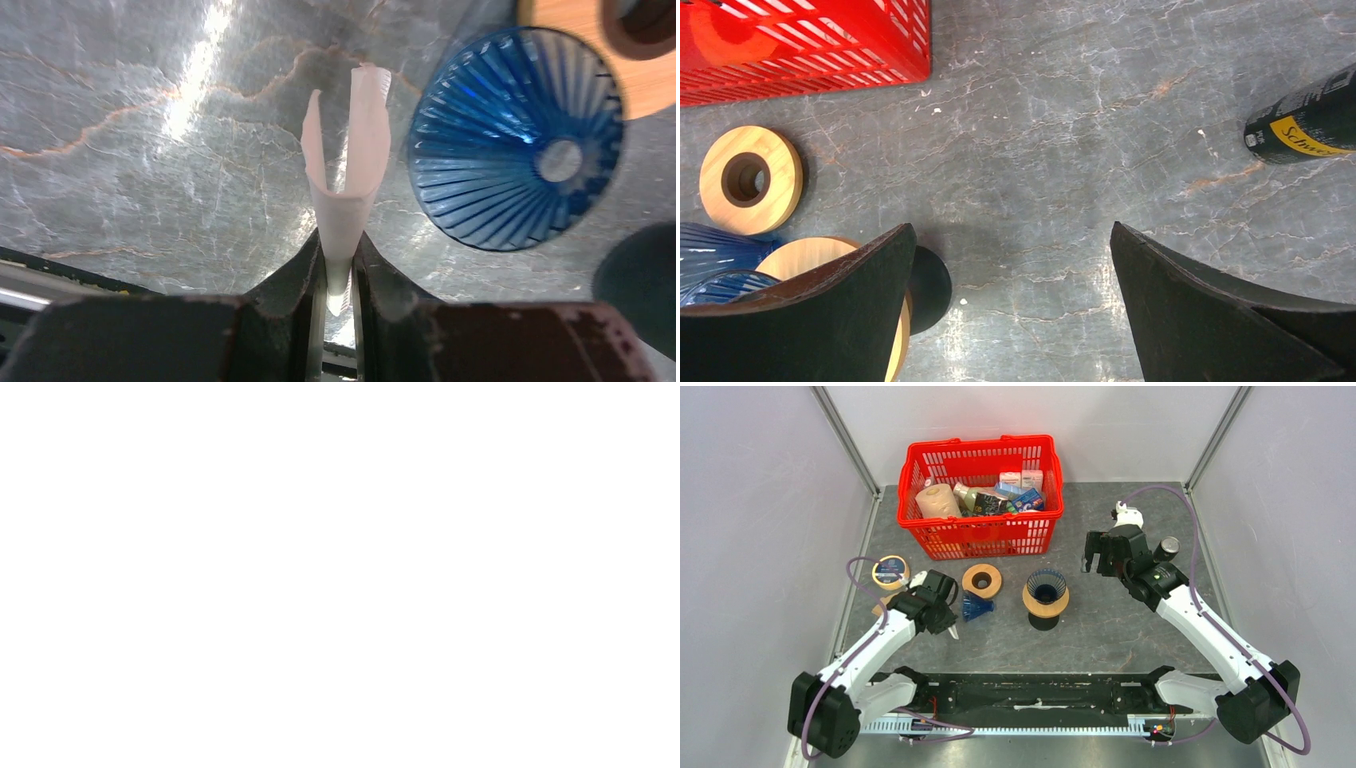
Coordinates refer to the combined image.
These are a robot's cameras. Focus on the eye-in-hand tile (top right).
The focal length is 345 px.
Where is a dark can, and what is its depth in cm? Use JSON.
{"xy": [1309, 118], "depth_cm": 23.2}
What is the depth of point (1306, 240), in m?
0.309
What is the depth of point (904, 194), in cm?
37.0
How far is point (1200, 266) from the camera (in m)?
0.097
